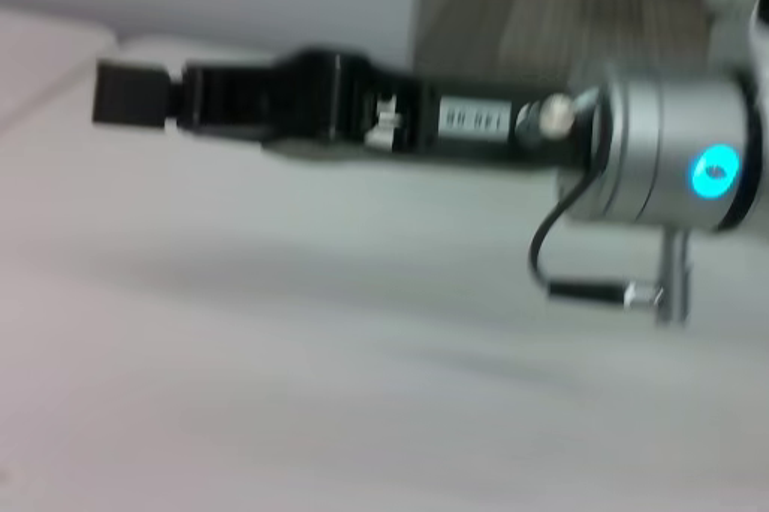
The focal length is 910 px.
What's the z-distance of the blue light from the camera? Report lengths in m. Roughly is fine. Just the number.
0.28
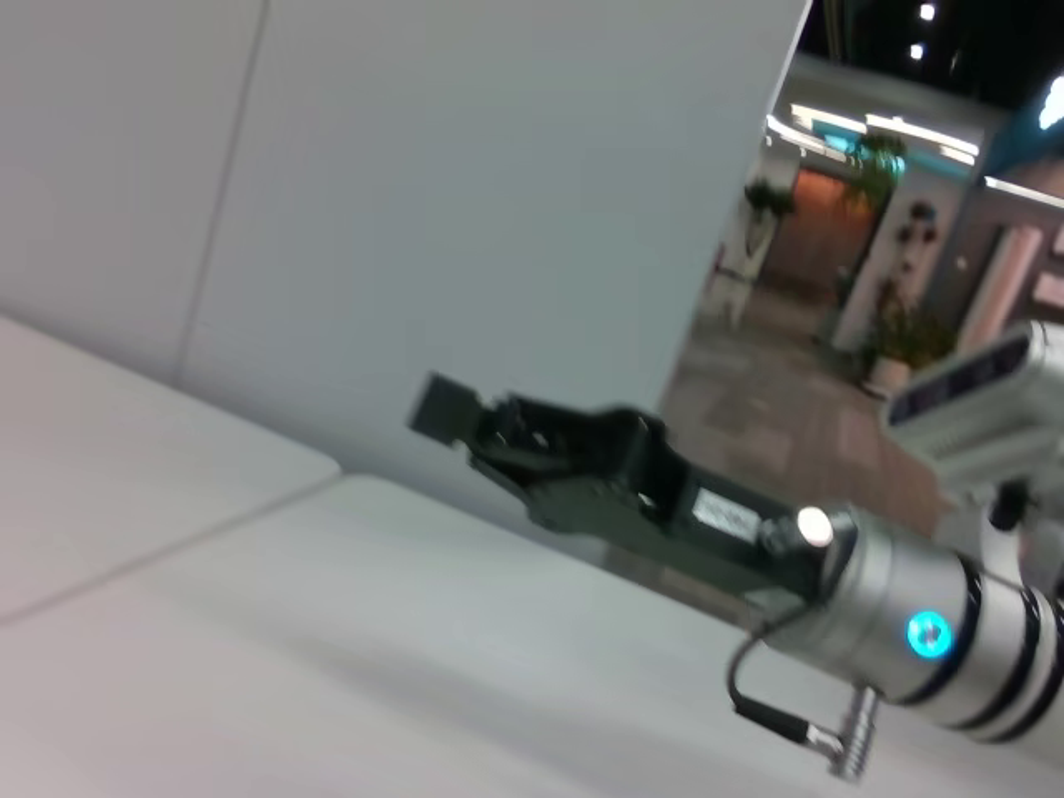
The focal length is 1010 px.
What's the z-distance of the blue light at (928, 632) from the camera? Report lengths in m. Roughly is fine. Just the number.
0.36
